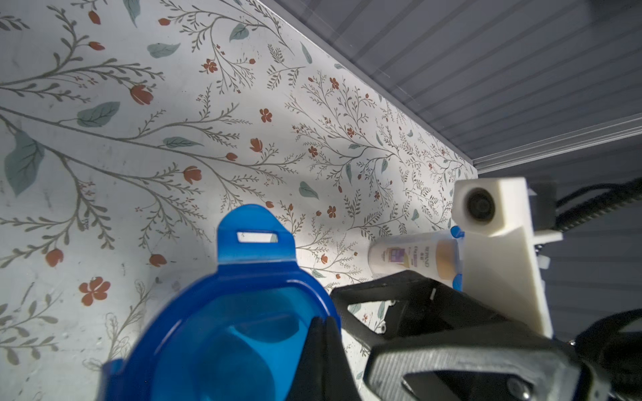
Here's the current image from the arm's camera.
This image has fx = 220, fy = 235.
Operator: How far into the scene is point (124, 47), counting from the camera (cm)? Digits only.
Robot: 19.2
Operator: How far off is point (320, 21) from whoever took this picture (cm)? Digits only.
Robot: 35.5
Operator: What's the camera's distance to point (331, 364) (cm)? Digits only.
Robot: 6.9
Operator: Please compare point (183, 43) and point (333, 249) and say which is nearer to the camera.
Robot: point (183, 43)
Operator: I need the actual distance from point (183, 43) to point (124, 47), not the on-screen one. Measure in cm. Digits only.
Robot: 5.0
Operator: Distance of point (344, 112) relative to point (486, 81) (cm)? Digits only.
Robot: 31.4
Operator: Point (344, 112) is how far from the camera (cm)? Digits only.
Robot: 35.8
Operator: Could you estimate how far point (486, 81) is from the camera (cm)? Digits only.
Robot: 44.4
